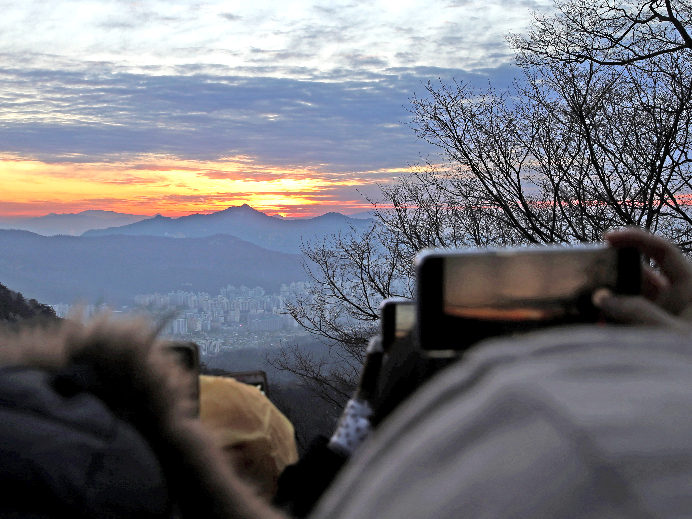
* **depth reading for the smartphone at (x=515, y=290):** 0.431 m.
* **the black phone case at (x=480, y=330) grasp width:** 0.064 m.
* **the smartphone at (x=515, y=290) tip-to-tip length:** 0.143 m.
